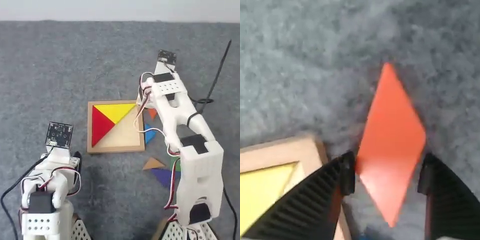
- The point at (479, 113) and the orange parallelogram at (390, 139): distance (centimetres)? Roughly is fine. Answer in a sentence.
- The distance from the point at (479, 113) to the orange parallelogram at (390, 139) is 4 cm.
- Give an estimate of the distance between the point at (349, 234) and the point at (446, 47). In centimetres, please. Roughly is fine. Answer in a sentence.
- The segment joining the point at (349, 234) and the point at (446, 47) has a length of 10 cm.
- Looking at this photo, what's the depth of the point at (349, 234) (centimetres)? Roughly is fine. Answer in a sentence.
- The depth of the point at (349, 234) is 13 cm.
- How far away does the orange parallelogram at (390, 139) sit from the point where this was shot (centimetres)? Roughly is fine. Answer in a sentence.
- The z-distance from the camera to the orange parallelogram at (390, 139) is 11 cm.
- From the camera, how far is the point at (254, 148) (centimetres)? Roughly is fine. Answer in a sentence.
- From where the picture was taken, the point at (254, 148) is about 13 cm away.
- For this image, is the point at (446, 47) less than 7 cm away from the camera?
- no
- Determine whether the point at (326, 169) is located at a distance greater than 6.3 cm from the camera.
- yes
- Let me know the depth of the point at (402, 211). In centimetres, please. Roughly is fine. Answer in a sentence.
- The distance between the lens and the point at (402, 211) is 13 cm.
